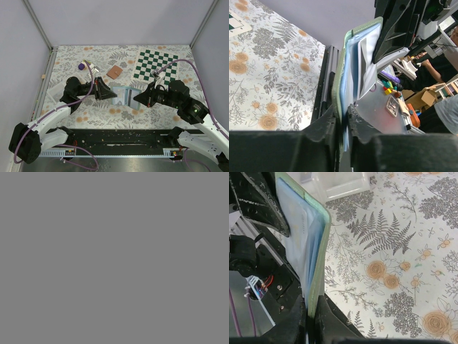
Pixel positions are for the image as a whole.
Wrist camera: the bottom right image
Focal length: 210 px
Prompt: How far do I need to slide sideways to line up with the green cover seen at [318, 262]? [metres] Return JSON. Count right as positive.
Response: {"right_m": 0.004}

